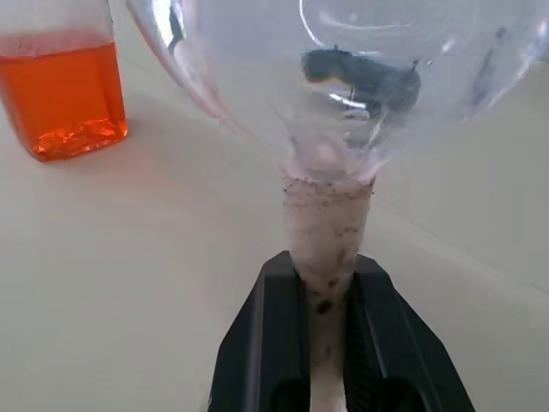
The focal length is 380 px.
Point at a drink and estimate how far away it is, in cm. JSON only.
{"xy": [58, 83], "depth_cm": 19.0}
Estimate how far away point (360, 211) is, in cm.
6.9
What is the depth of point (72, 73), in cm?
19.2
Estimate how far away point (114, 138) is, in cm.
22.2
